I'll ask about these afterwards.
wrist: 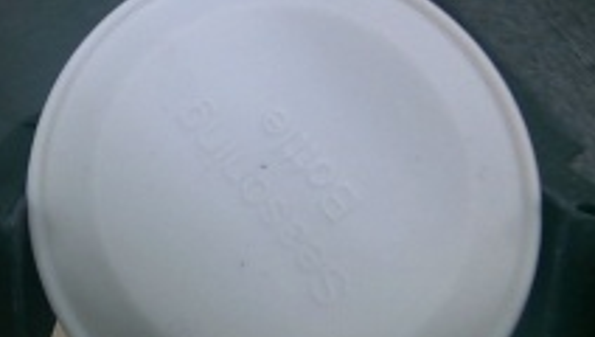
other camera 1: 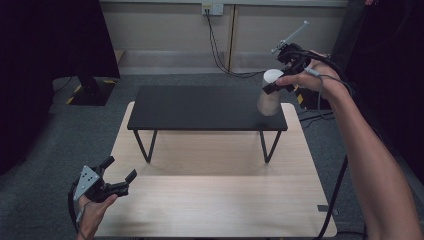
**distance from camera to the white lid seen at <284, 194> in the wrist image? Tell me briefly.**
The camera is 8.4cm from the white lid seen at <284, 194> in the wrist image.

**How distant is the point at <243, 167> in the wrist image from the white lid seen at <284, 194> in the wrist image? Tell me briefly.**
Estimated: 0.7cm.

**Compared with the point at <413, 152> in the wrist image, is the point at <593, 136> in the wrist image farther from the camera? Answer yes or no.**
Yes.

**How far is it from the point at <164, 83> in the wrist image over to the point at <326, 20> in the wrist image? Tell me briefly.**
Around 2.5cm.

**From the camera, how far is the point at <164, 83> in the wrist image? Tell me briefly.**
Depth: 8.4cm.

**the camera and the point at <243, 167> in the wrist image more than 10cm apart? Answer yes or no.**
No.

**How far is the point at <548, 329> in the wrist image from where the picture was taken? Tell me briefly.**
Roughly 8.9cm.

